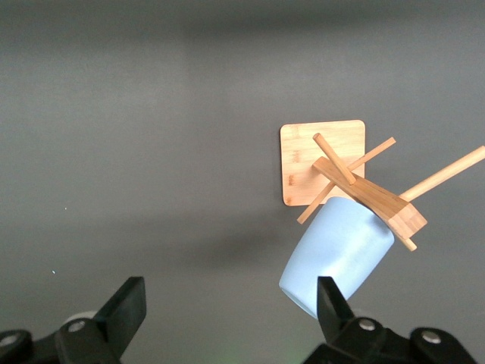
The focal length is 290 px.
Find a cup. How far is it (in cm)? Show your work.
Pixel: (345, 240)
Endpoints: (296, 303), (369, 210)
Span in pixels = sqrt((369 - 296)^2 + (303 - 210)^2) = 118 px
Real span ≈ 11.1 cm
Depth = focal length * real span / span in pixels = 290 * 11.1 / 118 = 27.3 cm
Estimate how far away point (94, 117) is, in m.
0.58
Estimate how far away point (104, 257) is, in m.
0.63
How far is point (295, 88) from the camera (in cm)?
55.9
